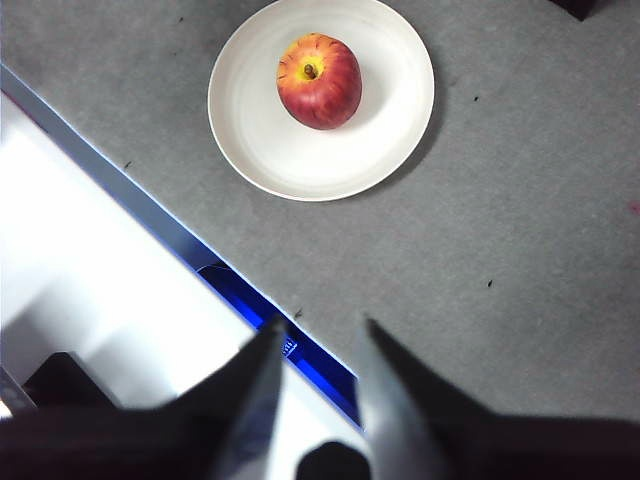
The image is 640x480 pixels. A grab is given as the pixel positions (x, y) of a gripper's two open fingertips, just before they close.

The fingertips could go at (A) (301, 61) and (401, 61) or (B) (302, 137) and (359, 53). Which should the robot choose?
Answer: B

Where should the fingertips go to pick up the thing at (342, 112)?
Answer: [[270, 103], [372, 74]]

